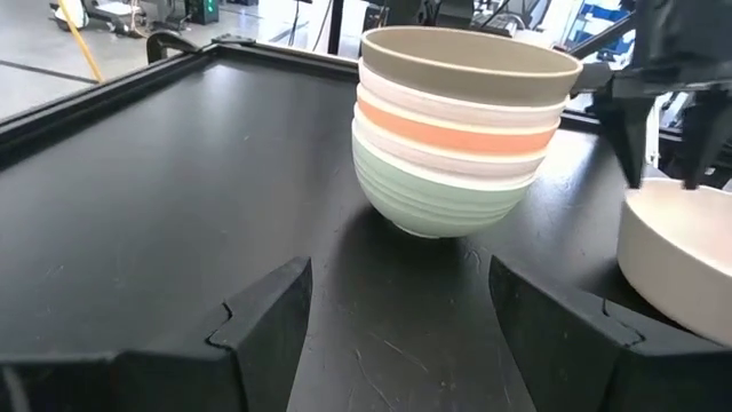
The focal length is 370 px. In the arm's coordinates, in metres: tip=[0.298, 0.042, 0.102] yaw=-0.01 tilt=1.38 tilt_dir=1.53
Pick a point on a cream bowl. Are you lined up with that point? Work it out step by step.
Cream bowl: at (677, 262)
Spot straight below the gripper: below the image
Offset right in the image ≈ 0.202 m
Offset up in the image ≈ 0.105 m
Image right, in the arm's axes = (cos(yaw), sin(yaw)) = (cos(-0.01), sin(-0.01)) = (1.000, -0.010)
Image up, in the arm's axes = (-sin(yaw), cos(yaw)) = (0.010, 1.000)
Move = offset right × image right + offset up × image up = 0.202 × (1.000, -0.010) + 0.105 × (0.010, 1.000) = (0.203, 0.103) m
New position = tip + move = (0.298, 0.042) + (0.203, 0.103) = (0.501, 0.145) m
Distance to move = √(0.203² + 0.103²) = 0.228 m
Lined up (within 0.02 m)? 0.228 ≥ 0.02, so no
